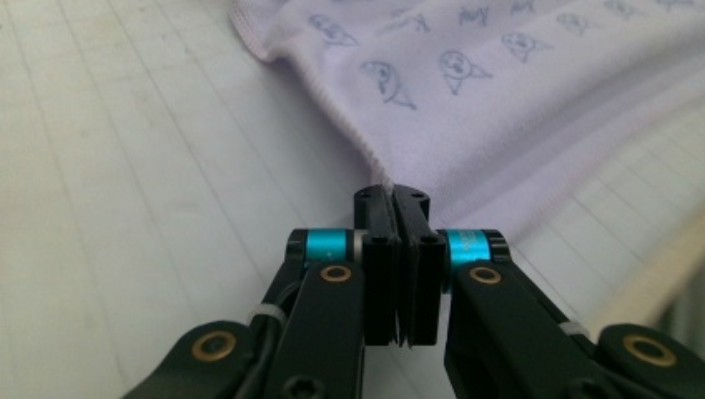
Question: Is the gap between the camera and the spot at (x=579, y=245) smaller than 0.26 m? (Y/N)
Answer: Y.

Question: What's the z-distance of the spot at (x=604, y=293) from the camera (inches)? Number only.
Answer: 4.8

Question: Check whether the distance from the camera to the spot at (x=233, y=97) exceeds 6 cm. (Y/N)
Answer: Y.

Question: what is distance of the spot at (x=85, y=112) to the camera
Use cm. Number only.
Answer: 13.4

